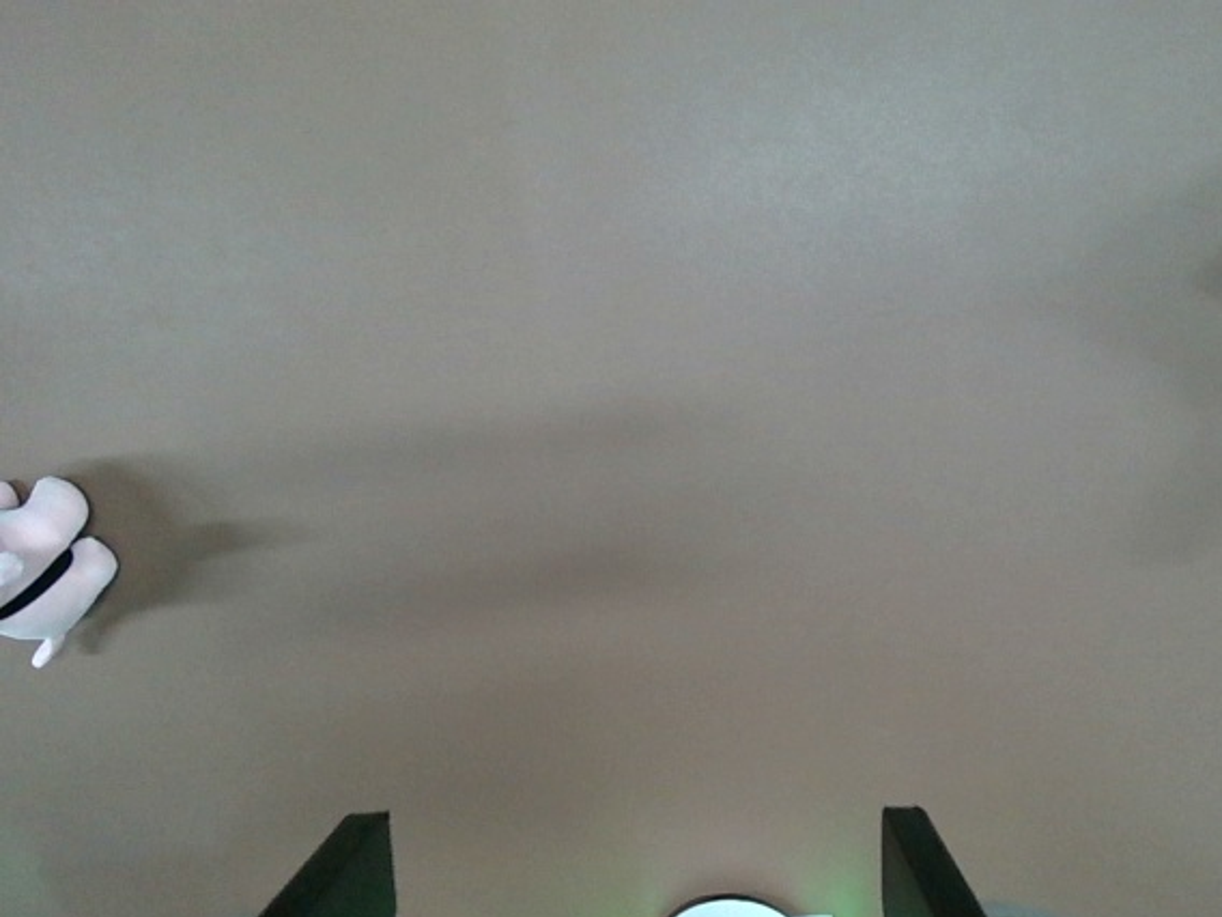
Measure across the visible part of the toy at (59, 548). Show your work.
True span ≈ 13.4 cm
Edges: (59, 478), (59, 649)
Apparent span = 649 - 478 = 171 px
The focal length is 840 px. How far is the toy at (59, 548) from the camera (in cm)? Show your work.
Depth = focal length · true span / apparent span = 840 · 13.4 / 171 = 65.8 cm
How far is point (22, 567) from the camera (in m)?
0.553
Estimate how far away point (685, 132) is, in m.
0.556
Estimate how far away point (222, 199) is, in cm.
57.2
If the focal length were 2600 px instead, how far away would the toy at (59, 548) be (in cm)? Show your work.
Depth = focal length · true span / apparent span = 2600 · 13.4 / 171 = 203.7 cm
